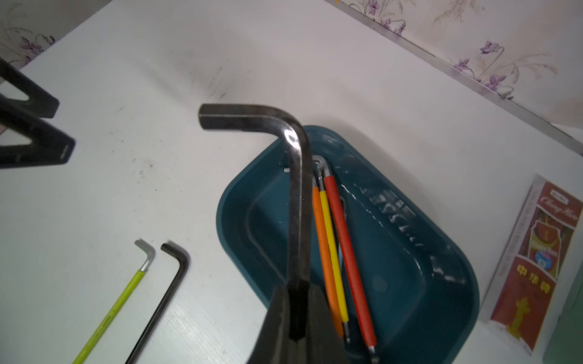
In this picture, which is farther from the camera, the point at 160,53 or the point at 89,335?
the point at 160,53

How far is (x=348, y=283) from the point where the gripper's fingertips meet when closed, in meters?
0.174

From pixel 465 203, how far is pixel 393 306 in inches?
6.40

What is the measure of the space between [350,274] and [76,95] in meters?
0.472

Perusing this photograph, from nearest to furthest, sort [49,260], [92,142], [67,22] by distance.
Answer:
[49,260]
[92,142]
[67,22]

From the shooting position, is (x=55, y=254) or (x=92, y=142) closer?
(x=55, y=254)

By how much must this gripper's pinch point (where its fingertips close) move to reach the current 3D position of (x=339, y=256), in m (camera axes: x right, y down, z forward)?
(0.056, 0.033, 0.148)

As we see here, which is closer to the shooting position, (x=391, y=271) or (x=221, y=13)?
(x=391, y=271)

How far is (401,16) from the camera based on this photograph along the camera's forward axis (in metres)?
0.364

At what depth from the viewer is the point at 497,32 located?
301 millimetres

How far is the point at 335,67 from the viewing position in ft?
1.103

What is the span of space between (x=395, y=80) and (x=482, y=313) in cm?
31.2

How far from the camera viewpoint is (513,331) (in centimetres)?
22.1

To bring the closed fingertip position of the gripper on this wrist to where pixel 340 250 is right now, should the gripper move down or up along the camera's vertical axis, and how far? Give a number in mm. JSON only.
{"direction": "down", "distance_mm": 26}

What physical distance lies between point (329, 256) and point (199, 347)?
0.579 feet

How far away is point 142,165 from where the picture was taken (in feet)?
0.949

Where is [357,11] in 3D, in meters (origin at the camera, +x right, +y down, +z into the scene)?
(0.127, -0.303, 0.391)

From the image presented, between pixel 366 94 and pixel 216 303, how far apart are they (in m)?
0.344

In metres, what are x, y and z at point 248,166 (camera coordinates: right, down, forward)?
(-0.048, -0.015, 0.230)

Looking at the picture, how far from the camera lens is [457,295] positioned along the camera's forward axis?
0.660 feet

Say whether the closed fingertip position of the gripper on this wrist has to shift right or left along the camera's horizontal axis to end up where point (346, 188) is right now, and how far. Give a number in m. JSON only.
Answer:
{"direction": "right", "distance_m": 0.075}

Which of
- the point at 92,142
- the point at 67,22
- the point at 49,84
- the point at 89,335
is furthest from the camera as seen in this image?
the point at 67,22

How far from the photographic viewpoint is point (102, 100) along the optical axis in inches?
12.52

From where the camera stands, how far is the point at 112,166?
0.290 meters

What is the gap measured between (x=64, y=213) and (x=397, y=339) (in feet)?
1.433

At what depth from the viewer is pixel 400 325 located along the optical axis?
22.6 cm

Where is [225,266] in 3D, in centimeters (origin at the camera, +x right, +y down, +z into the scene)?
(-8.2, 9.8, 25.4)
